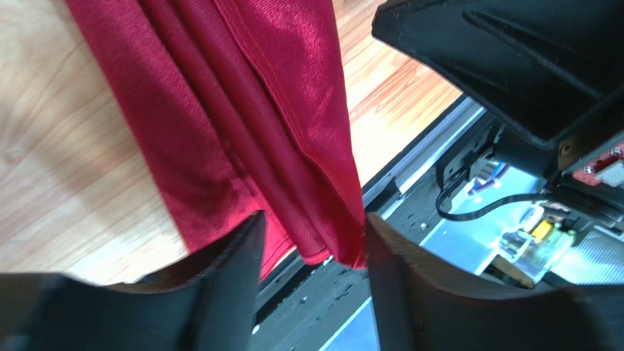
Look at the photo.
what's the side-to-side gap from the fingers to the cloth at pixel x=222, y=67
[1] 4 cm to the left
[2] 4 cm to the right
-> [1]
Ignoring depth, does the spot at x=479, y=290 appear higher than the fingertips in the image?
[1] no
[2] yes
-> [1]
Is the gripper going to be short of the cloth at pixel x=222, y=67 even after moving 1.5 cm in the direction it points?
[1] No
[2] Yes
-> [2]
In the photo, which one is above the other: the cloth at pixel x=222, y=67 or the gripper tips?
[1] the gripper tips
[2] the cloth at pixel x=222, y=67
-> [2]
